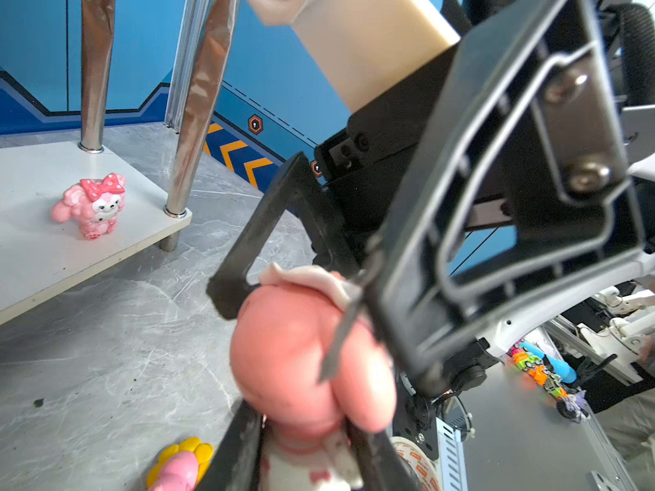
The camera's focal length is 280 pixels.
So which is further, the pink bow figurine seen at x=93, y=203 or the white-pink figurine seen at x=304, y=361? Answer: the pink bow figurine
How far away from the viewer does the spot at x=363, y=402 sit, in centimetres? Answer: about 6.4 cm
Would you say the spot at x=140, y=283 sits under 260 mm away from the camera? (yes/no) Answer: no
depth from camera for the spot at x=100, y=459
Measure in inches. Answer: about 8.7 in
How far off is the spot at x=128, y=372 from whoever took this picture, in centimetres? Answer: about 27.4 cm
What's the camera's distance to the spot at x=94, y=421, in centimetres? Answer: about 23.6 cm
